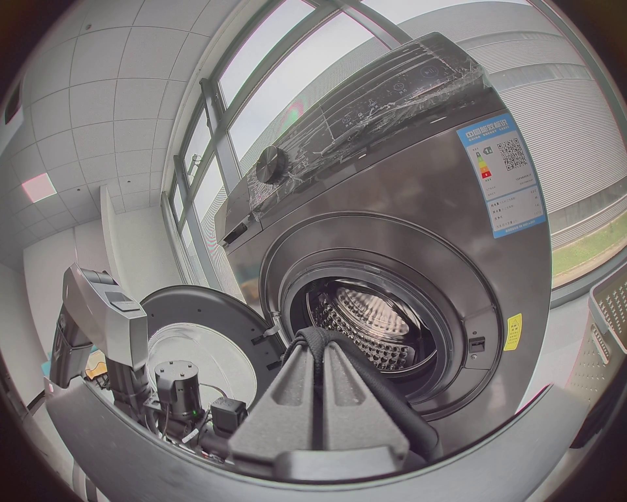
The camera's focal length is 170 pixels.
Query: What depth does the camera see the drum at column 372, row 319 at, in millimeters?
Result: I'd say 541 mm.
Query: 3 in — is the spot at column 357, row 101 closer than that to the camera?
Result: no
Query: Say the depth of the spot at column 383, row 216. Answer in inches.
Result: It's roughly 7.1 in from the lens.
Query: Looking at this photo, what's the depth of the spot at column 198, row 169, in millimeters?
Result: 1879 mm from the camera.
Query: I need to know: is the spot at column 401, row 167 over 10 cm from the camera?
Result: yes
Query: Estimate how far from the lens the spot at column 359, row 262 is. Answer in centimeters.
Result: The spot at column 359, row 262 sits about 22.1 cm away.
